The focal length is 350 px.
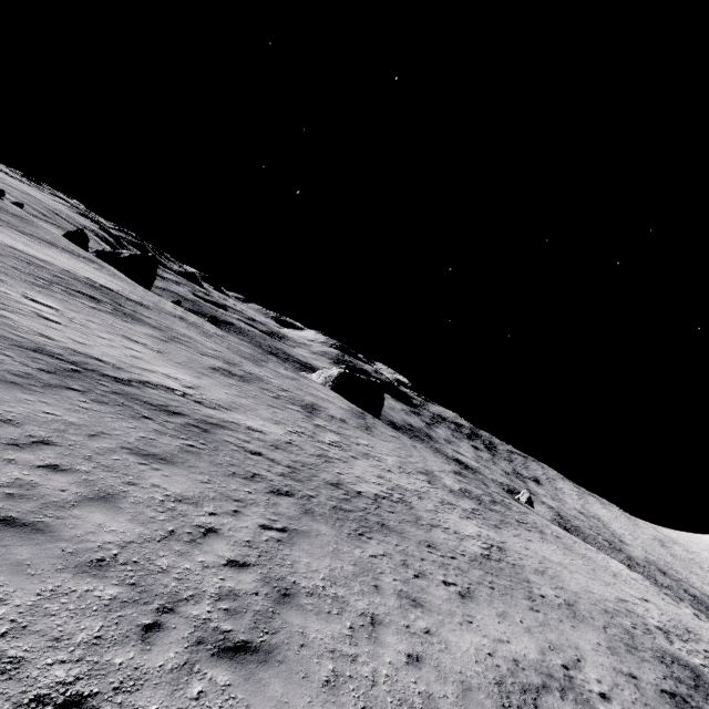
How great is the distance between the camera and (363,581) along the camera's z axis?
9.14m

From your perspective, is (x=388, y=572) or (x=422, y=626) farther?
(x=388, y=572)

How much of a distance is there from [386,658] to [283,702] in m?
2.70

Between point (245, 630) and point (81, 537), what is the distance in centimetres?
311

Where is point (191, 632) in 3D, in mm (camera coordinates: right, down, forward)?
(-2433, 4131, 5277)

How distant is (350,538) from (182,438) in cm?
637

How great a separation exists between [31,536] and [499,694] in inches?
374

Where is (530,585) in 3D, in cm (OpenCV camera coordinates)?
(786, 1034, 1588)

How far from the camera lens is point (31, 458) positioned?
707 centimetres

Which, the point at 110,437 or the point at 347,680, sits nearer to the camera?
the point at 347,680

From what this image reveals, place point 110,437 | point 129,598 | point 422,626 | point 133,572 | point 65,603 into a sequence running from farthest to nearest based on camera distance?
point 110,437 > point 422,626 > point 133,572 > point 129,598 > point 65,603

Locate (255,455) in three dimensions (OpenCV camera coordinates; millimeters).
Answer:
(-3826, 3912, 13680)

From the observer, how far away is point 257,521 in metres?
9.23

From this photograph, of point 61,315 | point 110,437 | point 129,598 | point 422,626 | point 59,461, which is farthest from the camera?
point 61,315

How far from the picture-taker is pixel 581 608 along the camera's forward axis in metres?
16.3

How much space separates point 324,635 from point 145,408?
9.64 metres

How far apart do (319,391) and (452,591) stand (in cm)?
3504

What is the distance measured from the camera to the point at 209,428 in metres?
14.0

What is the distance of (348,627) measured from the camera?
717cm

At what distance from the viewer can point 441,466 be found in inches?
1478

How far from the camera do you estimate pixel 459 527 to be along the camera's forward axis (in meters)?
19.1

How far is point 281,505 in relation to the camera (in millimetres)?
10797

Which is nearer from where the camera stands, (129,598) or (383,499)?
(129,598)
